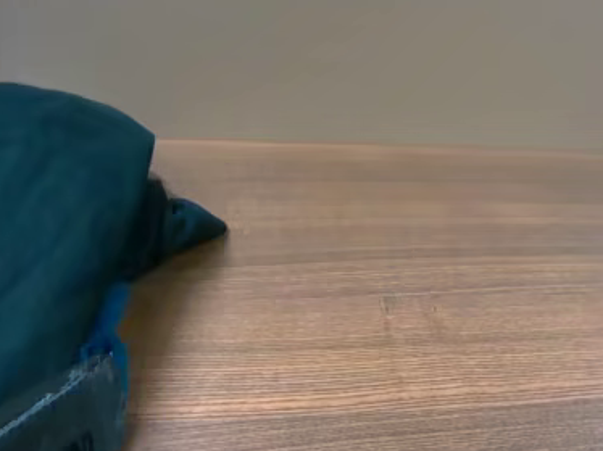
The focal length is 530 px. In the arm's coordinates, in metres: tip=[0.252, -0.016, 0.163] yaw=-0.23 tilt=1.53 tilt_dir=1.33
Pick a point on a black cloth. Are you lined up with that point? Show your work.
Black cloth: pixel (21, 216)
Spot straight below the gripper: below the picture
Gap right in the picture: about -0.185 m
Gap up in the picture: about 0.175 m
Picture right, in the arm's axes = (cos(yaw), sin(yaw)) = (cos(-0.23), sin(-0.23)) = (0.974, -0.228)
Picture up, in the arm's axes = (-sin(yaw), cos(yaw)) = (0.228, 0.974)
Move = gap right * picture right + gap up * picture up = -0.185 * (0.974, -0.228) + 0.175 * (0.228, 0.974) = (-0.140, 0.213) m
New position = tip + move = (0.252, -0.016) + (-0.140, 0.213) = (0.112, 0.197) m
Distance to move = sqrt((-0.140)^2 + 0.213^2) = 0.255 m
Lined up (within 0.02 m)? 0.255 >= 0.02, so no
